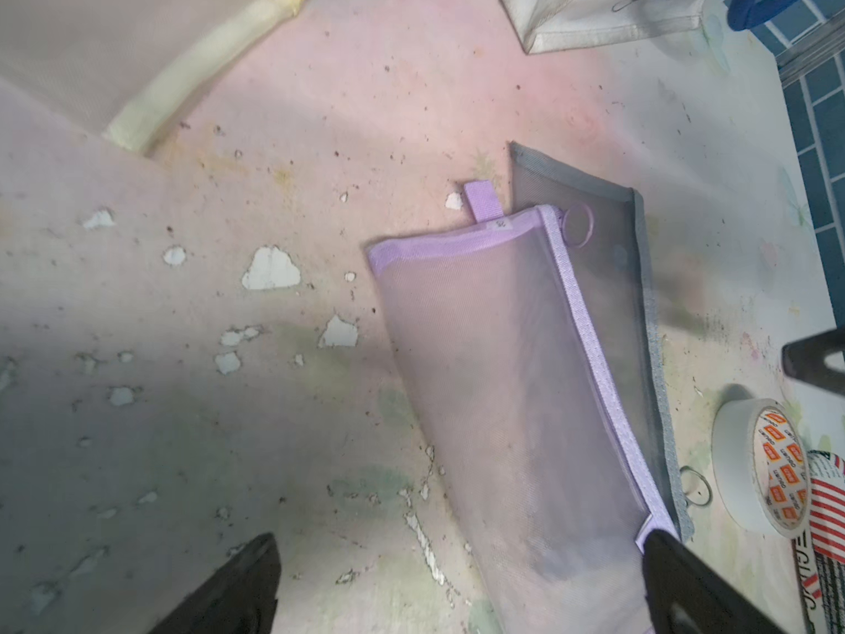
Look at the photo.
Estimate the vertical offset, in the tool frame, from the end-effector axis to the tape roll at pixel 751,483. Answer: down by 11.8 centimeters
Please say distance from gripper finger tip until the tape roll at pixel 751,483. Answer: 26.1 centimeters
